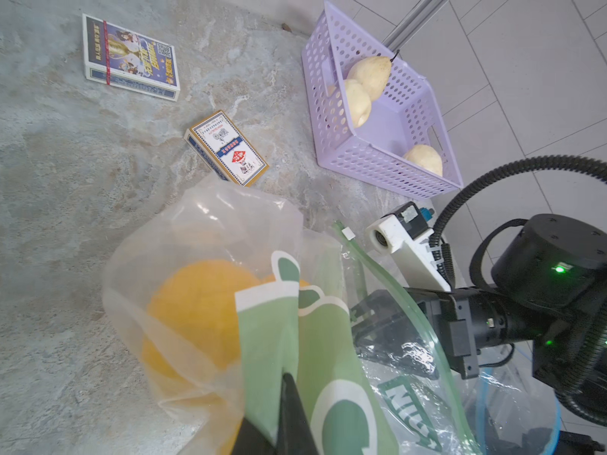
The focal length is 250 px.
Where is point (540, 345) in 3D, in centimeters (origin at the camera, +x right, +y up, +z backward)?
(21.7, -10.3, -25.4)

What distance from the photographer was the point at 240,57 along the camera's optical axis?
14.89 inches

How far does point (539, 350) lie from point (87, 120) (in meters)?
0.466

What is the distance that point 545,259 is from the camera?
22.5cm

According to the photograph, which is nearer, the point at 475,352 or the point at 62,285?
the point at 62,285

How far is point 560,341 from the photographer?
24.1cm

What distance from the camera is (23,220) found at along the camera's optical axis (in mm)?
173

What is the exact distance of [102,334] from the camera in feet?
0.594

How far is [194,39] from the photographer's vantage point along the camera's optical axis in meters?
0.333

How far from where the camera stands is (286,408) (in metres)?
0.070

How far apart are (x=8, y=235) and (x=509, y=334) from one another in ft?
1.386

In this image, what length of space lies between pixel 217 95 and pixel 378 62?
313 millimetres

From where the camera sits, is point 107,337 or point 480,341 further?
point 480,341

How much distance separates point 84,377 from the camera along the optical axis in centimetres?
16.7

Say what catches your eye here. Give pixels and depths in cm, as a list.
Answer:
- pear (357, 104): 41.4 cm

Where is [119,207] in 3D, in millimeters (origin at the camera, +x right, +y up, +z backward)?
(-169, 17, -217)

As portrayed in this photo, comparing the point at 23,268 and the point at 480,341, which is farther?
the point at 480,341

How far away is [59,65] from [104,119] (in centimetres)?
5.8
